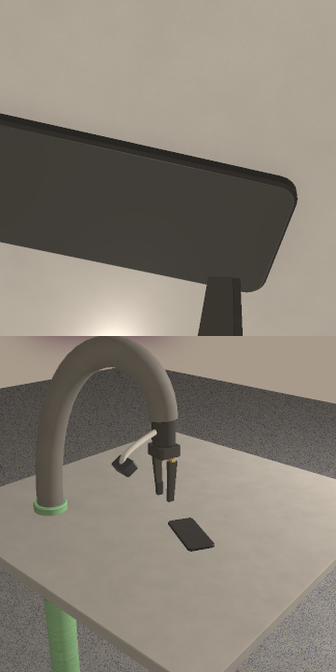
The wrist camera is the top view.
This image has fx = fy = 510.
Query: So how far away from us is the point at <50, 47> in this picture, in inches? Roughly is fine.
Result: approx. 8 inches
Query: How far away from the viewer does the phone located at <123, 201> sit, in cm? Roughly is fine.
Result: approx. 23 centimeters
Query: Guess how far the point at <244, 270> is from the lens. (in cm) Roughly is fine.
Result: approx. 25 centimeters
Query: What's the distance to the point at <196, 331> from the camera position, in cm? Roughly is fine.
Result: approx. 29 centimeters
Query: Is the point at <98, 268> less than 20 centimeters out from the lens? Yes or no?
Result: no
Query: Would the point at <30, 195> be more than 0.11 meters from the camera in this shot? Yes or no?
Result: yes
